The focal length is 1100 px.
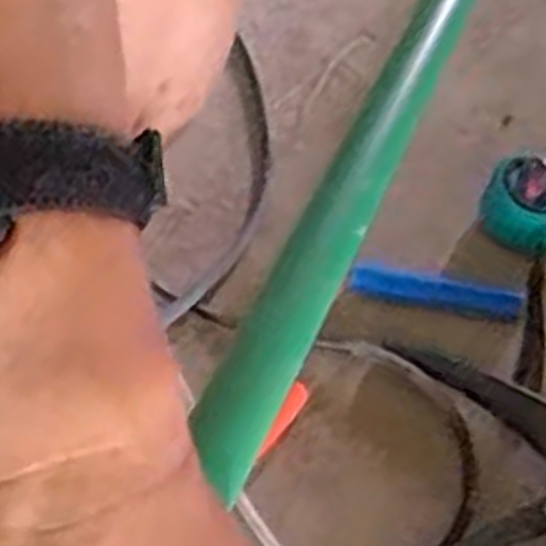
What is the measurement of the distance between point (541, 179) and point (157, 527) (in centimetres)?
48.6

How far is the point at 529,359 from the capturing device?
2.198 ft

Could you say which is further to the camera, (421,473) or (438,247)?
(438,247)

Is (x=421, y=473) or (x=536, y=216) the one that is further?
(x=536, y=216)

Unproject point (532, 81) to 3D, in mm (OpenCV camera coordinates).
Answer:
(186, -137, 793)

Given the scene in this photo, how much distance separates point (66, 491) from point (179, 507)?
1.21 inches

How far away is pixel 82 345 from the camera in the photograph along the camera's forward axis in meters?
0.255

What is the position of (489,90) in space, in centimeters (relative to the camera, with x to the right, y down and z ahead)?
(15.4, -12.9, 78.7)

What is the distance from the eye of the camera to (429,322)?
2.233 ft

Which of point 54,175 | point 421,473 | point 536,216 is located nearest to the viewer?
point 54,175

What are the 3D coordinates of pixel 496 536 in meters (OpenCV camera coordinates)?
(0.119, 0.140, 0.572)

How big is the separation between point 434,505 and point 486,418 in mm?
60

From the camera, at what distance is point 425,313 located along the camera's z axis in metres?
0.682

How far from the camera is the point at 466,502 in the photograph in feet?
1.941

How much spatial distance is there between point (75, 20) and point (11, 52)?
0.061ft

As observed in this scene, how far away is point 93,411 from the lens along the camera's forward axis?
25.3 centimetres

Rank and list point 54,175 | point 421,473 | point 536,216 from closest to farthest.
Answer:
point 54,175 < point 421,473 < point 536,216

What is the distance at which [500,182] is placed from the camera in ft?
2.290

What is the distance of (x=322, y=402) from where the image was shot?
64.0cm

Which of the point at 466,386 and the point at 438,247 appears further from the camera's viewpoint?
the point at 438,247

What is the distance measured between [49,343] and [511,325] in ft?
1.533

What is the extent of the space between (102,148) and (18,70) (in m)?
0.026

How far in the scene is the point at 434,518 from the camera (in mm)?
591
